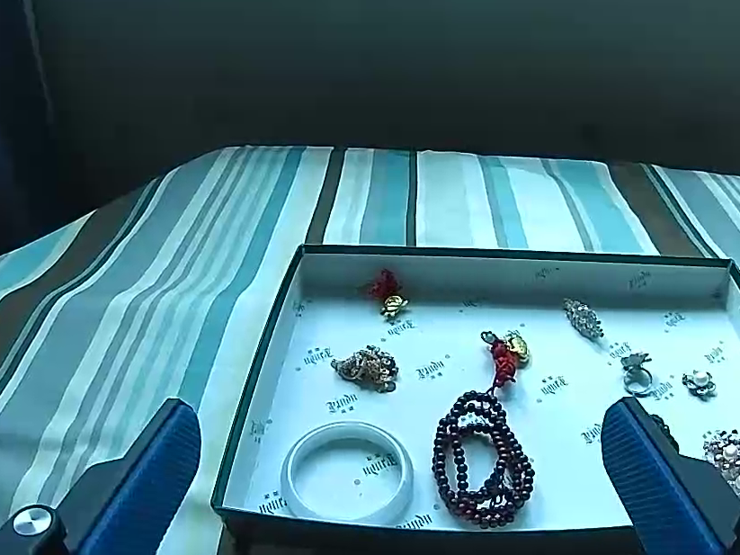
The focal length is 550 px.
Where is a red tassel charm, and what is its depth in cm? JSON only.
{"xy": [506, 353], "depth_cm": 33.4}
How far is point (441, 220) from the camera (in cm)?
48.2
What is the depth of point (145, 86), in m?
0.797
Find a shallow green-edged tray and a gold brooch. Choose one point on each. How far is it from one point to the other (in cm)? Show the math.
Shallow green-edged tray: pixel (234, 493), depth ≈ 25.0 cm
Gold brooch: pixel (367, 369), depth ≈ 33.0 cm
Gap in the image plane ≈ 8.1 cm
Depth gap = 33.0 - 25.0 = 8.0 cm
Straight-line distance = √(gap in the image plane² + depth gap²) = √(8.1² + 8.0²) = 11.4 cm
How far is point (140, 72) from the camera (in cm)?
78.2
